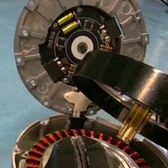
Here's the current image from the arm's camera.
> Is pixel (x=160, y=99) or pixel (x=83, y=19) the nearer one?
Pixel (x=160, y=99).
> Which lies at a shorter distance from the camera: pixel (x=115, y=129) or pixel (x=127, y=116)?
Pixel (x=127, y=116).
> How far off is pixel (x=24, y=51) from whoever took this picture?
0.156 meters.
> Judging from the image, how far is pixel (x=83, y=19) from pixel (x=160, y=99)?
0.086 meters.
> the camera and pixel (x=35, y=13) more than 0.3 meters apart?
Nope.
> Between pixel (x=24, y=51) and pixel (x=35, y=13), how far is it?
0.024 meters.
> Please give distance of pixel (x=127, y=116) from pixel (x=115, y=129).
0.044 meters.
